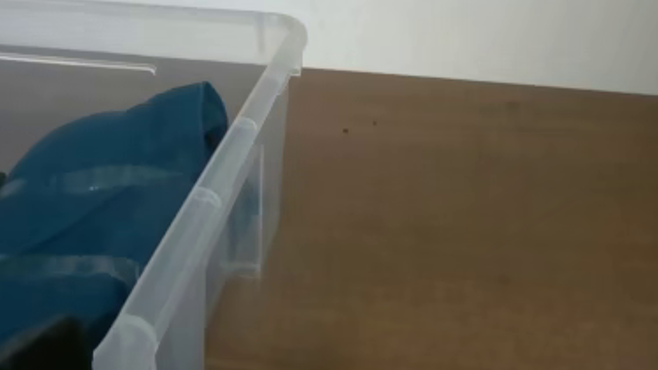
Check which of the spot at (55, 173) and the spot at (21, 96) is farther from the camera. -> spot at (21, 96)
Check which of the spot at (488, 219) and the spot at (402, 129) is farther from the camera. -> spot at (402, 129)
Check which of the spot at (398, 194) and the spot at (201, 103) is farther from the camera. -> spot at (398, 194)
